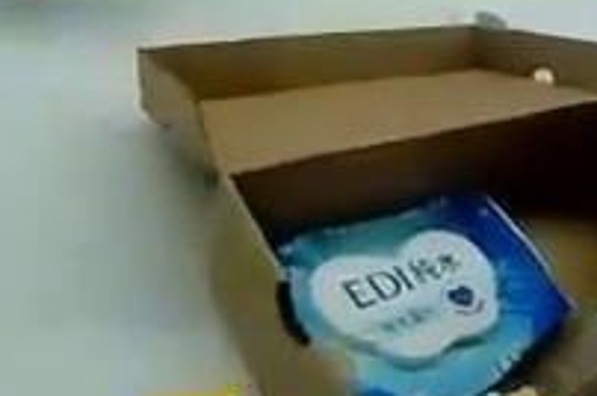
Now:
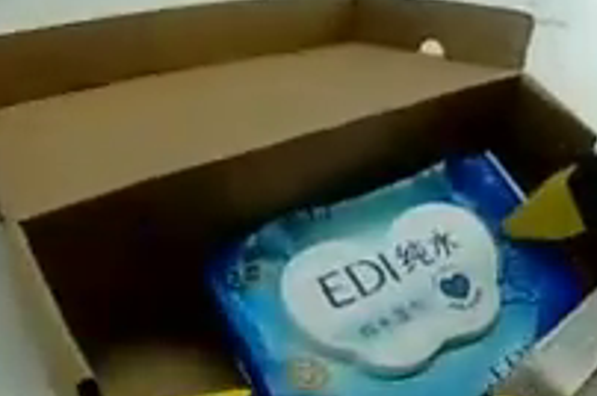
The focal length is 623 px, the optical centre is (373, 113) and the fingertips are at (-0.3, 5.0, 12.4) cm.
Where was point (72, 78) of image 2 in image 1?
[245, 83]
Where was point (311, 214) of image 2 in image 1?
[440, 204]
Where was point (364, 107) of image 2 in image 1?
[488, 115]
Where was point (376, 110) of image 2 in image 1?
[497, 118]
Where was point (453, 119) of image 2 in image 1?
[558, 136]
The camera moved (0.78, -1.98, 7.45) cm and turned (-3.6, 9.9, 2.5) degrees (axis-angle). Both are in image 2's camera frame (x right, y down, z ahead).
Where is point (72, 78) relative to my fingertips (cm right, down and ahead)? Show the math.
Match in image 1: (245, 83)
Lens distortion: too large to triangulate
Depth ≈ 32.2 cm
Right of the camera ≈ -17.0 cm
Down from the camera ≈ -2.0 cm
Offset = (right, down, depth) − fingertips = (-17.0, -2.0, 32.2) − (-0.3, 5.0, 12.4) = (-16.7, -7.0, 19.8) cm
Between the fingers? no
